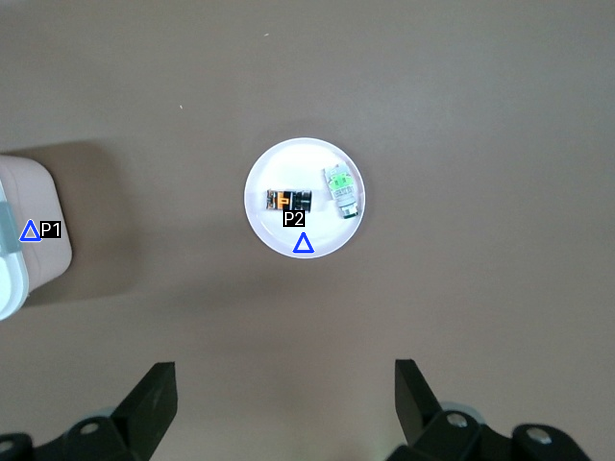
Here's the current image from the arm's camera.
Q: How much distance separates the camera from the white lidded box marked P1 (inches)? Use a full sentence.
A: From where the picture was taken, the white lidded box marked P1 is about 20 inches away.
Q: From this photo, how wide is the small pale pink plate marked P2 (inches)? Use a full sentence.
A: The physical width of the small pale pink plate marked P2 comes out to 7 inches.
